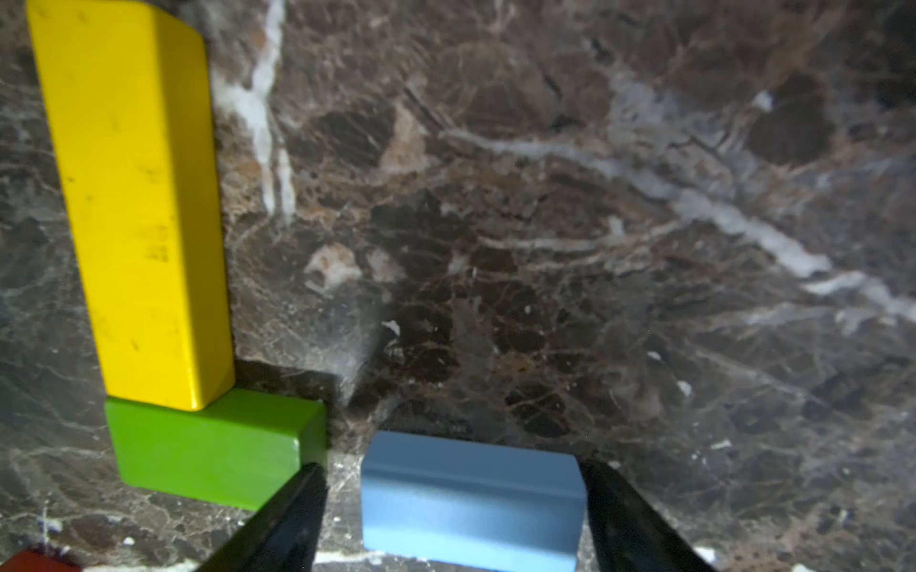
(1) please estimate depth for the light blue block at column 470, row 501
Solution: Approximately 7.9 cm
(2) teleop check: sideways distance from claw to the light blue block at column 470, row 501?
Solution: Right: 0.4 cm
